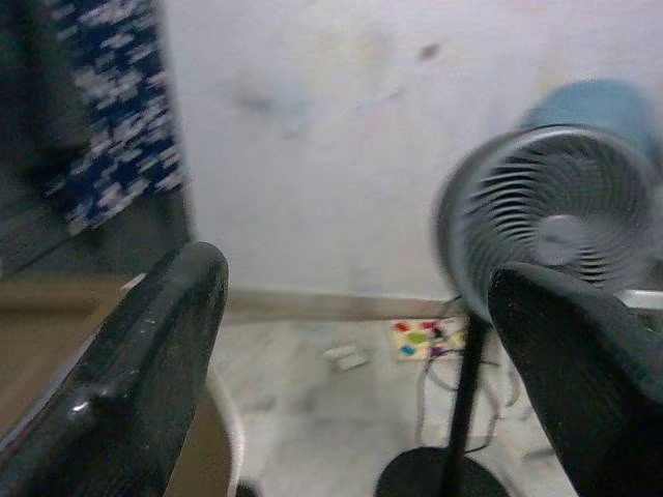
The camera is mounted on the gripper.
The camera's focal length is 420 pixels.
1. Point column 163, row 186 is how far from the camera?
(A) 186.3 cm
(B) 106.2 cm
B
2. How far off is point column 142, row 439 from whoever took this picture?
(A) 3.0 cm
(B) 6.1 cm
B
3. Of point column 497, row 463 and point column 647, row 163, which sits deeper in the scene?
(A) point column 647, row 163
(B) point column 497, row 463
B
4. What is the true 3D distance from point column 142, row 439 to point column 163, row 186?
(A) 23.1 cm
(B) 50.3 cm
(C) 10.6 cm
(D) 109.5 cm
D
